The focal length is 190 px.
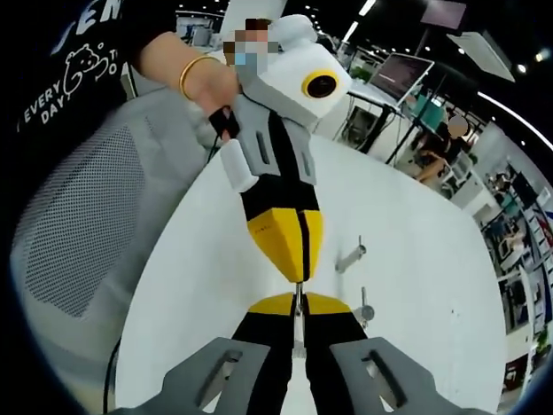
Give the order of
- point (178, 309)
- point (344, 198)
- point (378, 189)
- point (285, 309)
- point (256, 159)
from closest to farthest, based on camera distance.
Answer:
point (285, 309), point (256, 159), point (178, 309), point (344, 198), point (378, 189)

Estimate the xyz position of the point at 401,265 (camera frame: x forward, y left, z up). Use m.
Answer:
(0.285, -0.232, -0.110)

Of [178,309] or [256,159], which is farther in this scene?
[178,309]

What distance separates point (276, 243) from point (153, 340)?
19.6 centimetres

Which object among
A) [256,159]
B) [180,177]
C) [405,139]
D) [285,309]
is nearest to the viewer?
[285,309]

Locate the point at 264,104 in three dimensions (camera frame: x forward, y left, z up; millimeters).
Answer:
(126, 10, 77)

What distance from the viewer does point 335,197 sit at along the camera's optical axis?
1.177ft

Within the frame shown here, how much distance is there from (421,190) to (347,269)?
0.488 meters

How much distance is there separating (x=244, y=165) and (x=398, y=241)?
0.358 m

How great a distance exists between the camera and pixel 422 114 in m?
1.149

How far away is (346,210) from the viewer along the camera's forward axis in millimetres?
342

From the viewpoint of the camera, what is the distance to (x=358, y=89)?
1.636 ft

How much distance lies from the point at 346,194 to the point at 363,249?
0.184m

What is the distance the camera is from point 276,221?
0.334 ft

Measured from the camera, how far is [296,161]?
0.138 metres

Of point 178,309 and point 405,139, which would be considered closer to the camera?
point 178,309

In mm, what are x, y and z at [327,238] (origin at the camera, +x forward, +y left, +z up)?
(289, -81, -50)

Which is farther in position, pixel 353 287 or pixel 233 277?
pixel 353 287

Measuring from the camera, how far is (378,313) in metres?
0.218

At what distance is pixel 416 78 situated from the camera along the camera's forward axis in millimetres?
369

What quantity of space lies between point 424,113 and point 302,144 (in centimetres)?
181.8

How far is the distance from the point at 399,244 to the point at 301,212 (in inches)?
12.26

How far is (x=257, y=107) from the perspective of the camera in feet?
0.403
